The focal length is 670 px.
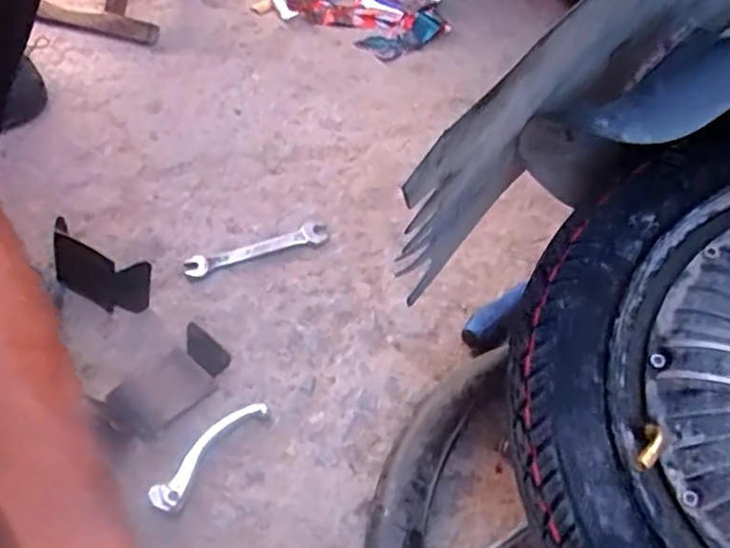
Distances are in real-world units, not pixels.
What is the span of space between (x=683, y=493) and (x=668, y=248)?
12.7cm

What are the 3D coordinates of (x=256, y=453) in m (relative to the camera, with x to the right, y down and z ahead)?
(-0.089, 0.147, 0.547)

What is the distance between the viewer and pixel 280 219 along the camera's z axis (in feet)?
2.442

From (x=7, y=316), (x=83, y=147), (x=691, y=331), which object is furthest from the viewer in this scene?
(x=83, y=147)

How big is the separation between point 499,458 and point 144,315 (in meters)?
0.348

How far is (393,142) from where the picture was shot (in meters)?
0.843

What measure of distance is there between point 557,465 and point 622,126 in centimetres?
17.4

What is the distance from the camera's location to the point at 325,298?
0.660m

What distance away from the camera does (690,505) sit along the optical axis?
0.326 metres

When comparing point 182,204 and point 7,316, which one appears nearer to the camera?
point 7,316

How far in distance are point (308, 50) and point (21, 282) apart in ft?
2.496

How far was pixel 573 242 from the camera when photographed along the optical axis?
377mm

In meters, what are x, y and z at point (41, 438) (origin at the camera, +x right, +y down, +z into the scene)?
(-0.145, 0.074, 0.296)

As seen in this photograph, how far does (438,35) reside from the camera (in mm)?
1065

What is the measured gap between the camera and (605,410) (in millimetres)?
342

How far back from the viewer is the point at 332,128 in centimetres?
87.2

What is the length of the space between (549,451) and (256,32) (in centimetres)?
88.5

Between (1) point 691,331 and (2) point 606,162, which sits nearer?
(1) point 691,331

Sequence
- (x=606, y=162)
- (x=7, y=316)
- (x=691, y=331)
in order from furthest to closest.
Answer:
(x=606, y=162) → (x=691, y=331) → (x=7, y=316)

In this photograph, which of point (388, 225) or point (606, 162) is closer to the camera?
point (606, 162)

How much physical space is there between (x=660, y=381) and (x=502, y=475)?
0.753 ft

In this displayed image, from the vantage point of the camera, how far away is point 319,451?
547 mm

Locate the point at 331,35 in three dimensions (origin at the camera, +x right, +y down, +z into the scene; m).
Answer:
(-0.053, -0.371, 1.040)
